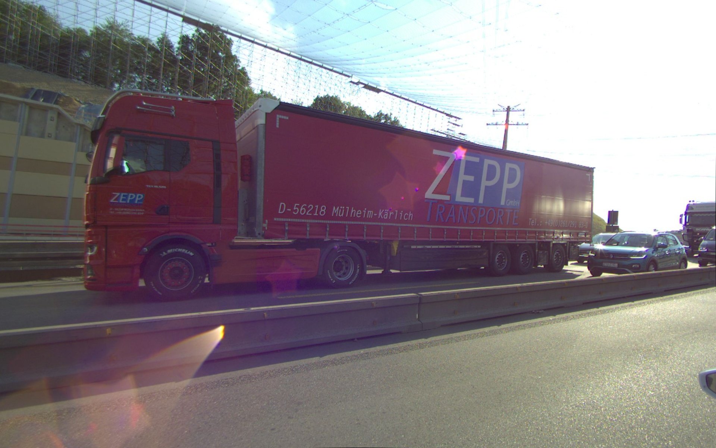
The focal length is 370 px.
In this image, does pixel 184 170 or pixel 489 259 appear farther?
pixel 489 259

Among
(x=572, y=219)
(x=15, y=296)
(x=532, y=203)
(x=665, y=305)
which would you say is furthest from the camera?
(x=572, y=219)

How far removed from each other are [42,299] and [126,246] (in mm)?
1860

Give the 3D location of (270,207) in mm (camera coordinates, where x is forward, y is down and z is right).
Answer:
(7795, -404, -1912)

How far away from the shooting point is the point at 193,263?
23.0 feet

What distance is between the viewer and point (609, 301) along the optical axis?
25.7 feet

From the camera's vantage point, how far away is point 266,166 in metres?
7.74

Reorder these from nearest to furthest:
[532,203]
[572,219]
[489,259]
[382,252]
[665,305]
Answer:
[665,305]
[382,252]
[489,259]
[532,203]
[572,219]

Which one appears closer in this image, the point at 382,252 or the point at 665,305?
the point at 665,305

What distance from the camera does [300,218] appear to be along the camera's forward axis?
8.21 meters

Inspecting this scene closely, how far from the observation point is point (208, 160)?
23.7 feet

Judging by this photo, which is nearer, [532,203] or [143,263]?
[143,263]

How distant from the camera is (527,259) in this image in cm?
1301

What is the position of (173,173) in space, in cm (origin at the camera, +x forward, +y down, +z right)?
(690, -96, -352)

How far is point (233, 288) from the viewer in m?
8.04

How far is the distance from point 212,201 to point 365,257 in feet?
12.7

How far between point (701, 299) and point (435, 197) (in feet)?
20.8

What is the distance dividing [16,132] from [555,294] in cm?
5316

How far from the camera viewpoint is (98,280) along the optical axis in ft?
20.7

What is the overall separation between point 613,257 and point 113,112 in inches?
552

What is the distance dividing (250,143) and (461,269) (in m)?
8.42

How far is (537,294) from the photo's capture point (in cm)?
713

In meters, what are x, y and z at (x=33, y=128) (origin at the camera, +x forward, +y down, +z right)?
(40.85, -10.45, -36.45)
